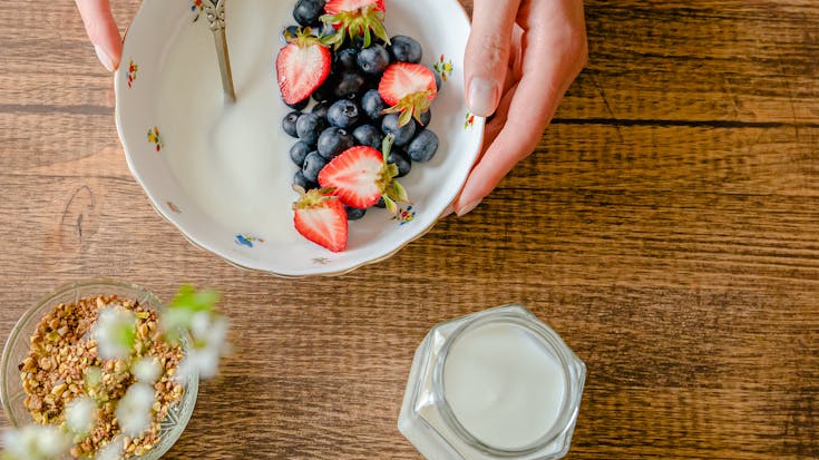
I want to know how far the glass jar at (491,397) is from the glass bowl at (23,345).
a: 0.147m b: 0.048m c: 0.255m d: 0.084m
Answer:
c: 0.255m
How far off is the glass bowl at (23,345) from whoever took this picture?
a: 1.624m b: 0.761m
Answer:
b: 0.761m
